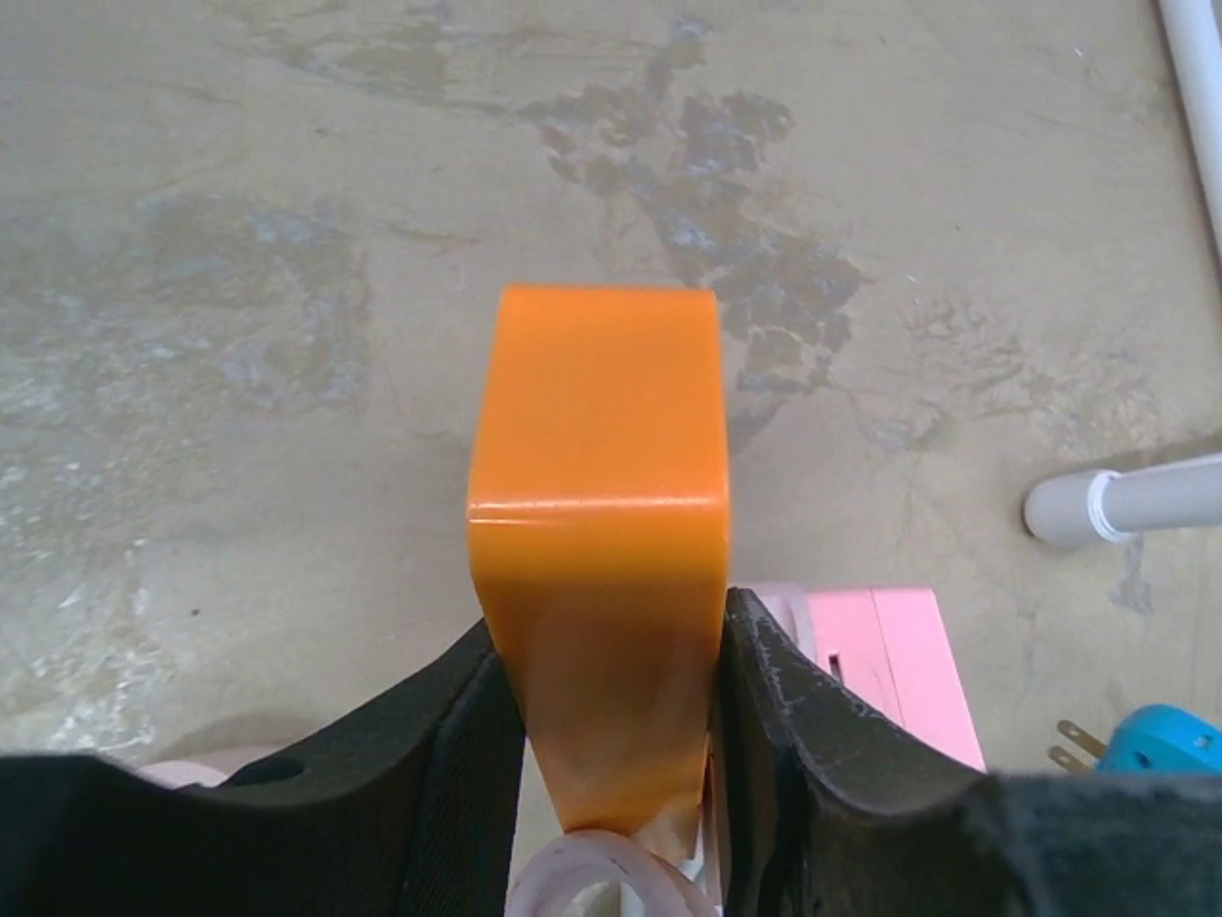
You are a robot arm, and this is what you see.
**Where in the image do you see an orange block, and how far from the camera (in centimeters)?**
column 600, row 440, 9.8 centimetres

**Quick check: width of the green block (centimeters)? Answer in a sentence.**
I can't answer that: there isn't a green block in the photo.

